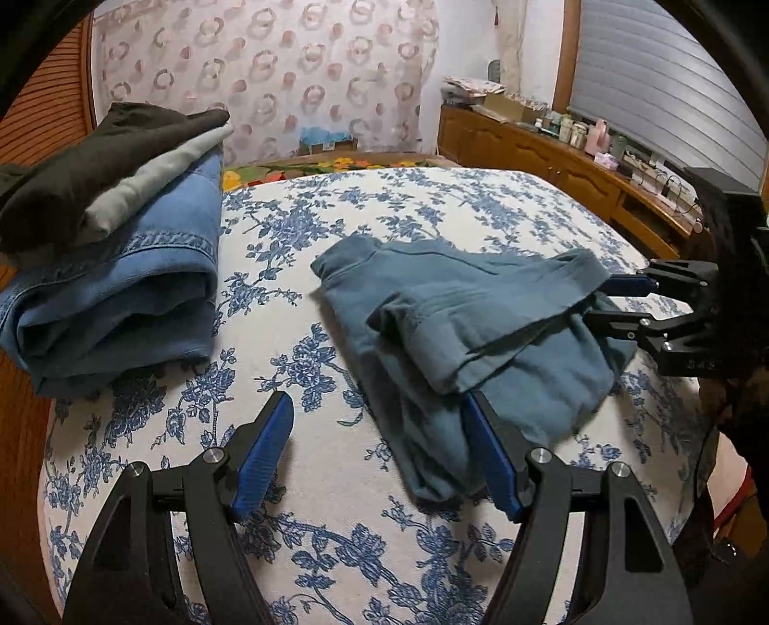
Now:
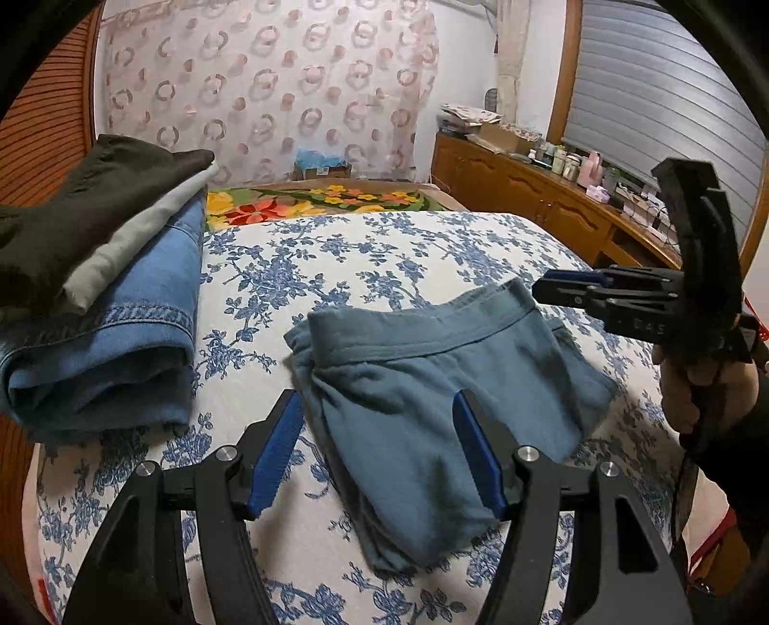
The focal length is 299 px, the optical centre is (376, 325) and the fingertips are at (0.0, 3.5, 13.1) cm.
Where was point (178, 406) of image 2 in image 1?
[200, 341]
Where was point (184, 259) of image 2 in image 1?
[206, 197]
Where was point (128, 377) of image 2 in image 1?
[148, 307]
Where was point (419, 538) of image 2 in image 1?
[464, 469]
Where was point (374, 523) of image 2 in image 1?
[416, 448]
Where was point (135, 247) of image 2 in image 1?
[159, 181]
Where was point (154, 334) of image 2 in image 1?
[178, 256]
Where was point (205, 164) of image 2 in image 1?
[221, 121]
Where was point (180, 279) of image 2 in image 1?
[203, 212]
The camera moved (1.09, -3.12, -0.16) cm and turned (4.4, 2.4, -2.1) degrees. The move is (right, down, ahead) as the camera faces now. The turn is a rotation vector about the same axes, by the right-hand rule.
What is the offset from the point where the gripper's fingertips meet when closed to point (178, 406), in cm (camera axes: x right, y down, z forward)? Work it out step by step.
Same point in image 1: (200, 341)
Lens distortion: too large to triangulate
Depth ≈ 13.9 cm
Right of the camera ≈ -11.4 cm
Down from the camera ≈ 4.7 cm
Offset = (right, down, depth) − fingertips = (-11.4, 4.7, 13.9) − (0.0, 3.5, 13.1) = (-11.4, 1.2, 0.8) cm
If I closed now, would that point be between the fingertips? no
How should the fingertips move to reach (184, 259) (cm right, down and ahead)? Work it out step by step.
Same point in image 1: (206, 197)
Lens distortion: too large to triangulate
Depth ≈ 15.8 cm
Right of the camera ≈ -12.2 cm
Down from the camera ≈ -4.1 cm
Offset = (right, down, depth) − fingertips = (-12.2, -4.1, 15.8) − (0.0, 3.5, 13.1) = (-12.2, -7.6, 2.7) cm
If I closed now, would that point be between the fingertips? no
